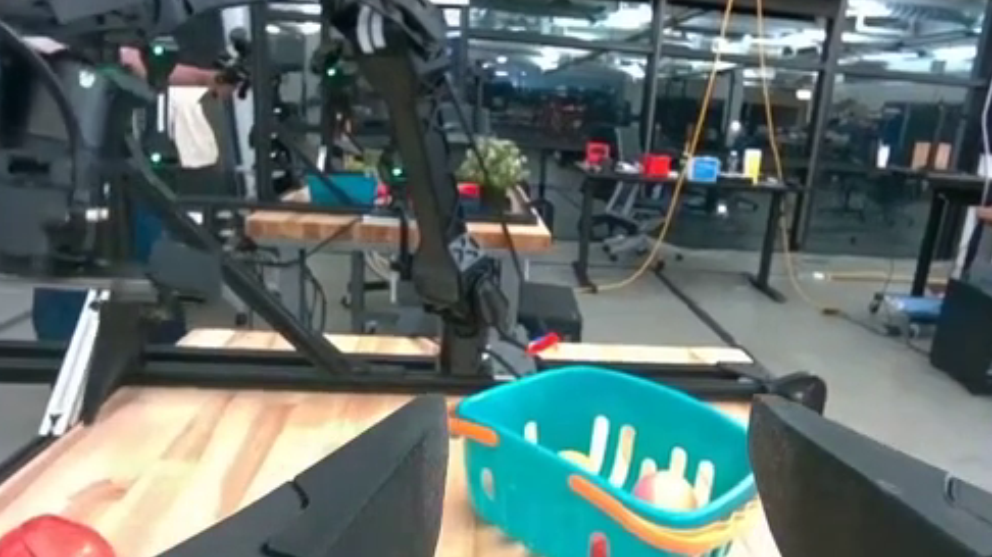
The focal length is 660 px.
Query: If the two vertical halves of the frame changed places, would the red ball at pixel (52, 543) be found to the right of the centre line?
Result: yes
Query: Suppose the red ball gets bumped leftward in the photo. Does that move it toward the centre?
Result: no
